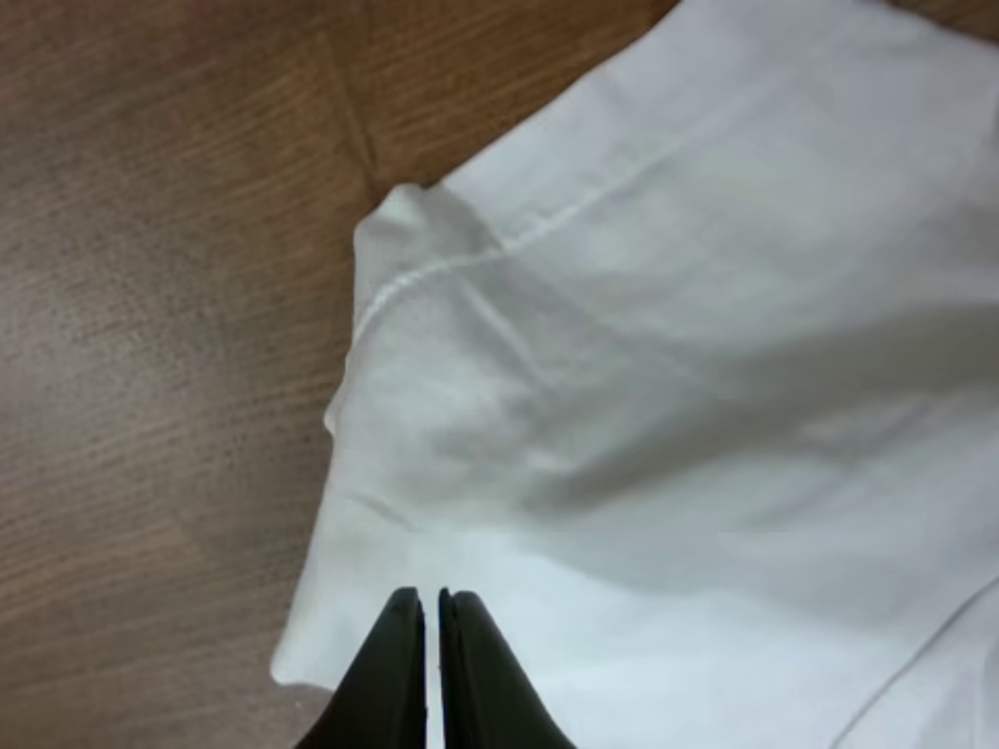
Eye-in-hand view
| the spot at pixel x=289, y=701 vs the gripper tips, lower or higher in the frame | lower |
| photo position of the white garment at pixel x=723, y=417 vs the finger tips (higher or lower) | higher |
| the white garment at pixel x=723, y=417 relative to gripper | right: 2 inches / up: 0 inches / forward: 2 inches |
